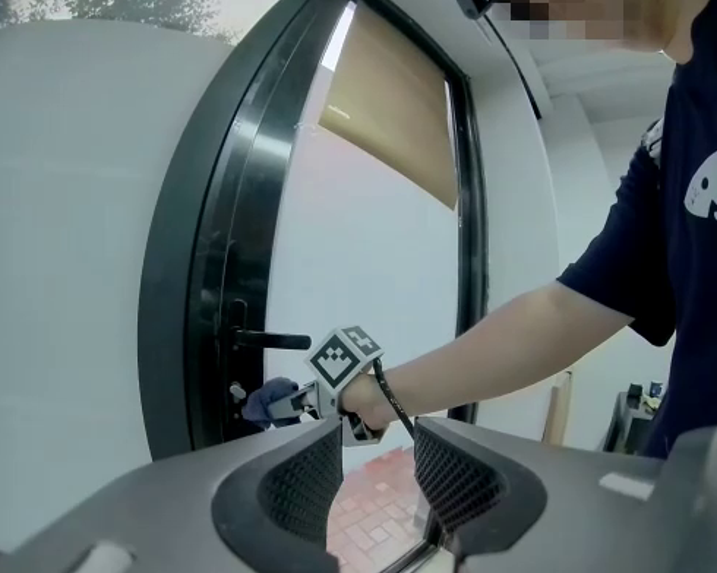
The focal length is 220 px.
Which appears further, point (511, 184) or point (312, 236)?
point (511, 184)

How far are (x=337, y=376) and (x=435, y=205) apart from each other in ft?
2.24

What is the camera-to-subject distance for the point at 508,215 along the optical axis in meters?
0.75

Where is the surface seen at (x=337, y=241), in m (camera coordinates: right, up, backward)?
(-0.047, 0.098, -0.486)

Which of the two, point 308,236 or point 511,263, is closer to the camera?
point 308,236

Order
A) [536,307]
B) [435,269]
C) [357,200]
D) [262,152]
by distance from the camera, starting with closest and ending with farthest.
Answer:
[536,307]
[262,152]
[357,200]
[435,269]

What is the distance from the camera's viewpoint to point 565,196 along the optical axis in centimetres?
84.5

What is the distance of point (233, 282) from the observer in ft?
1.09

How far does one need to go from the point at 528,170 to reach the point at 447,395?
0.95 meters

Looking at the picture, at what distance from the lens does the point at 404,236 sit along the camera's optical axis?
620 millimetres

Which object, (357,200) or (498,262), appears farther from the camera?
(498,262)

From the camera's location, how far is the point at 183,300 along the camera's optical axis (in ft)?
0.82

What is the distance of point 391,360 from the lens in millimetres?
555

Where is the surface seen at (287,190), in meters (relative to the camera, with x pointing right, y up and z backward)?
(-0.139, 0.190, -0.419)

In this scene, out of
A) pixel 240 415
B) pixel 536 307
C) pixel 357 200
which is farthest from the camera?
pixel 357 200

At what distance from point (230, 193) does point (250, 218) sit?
0.184ft

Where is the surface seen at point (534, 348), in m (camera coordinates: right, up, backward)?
(0.191, -0.063, -0.191)

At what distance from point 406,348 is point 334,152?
537 millimetres

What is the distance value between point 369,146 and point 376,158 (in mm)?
36

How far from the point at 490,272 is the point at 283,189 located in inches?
30.17

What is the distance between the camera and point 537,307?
19.8 cm

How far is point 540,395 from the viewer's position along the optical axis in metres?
0.56

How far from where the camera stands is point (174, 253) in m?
0.25
